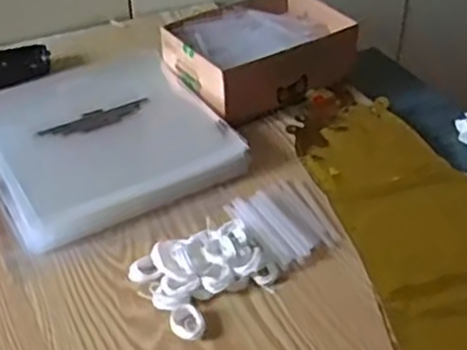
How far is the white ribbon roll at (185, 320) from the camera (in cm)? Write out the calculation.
Edge pixels: (187, 303), (188, 341)
Real span ≈ 2.7 cm
Span in the image = √((188 - 187)² + (341 - 303)²) = 38 px
Focal length ≈ 690 px
Depth = focal length × real span / span in the image = 690 × 2.7 / 38 = 49.0 cm
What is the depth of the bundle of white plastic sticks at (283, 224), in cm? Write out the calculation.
Edge pixels: (257, 190), (303, 261)
Real span ≈ 7.3 cm
Span in the image = √((303 - 257)² + (261 - 190)²) = 85 px
Depth = focal length × real span / span in the image = 690 × 7.3 / 85 = 59.3 cm
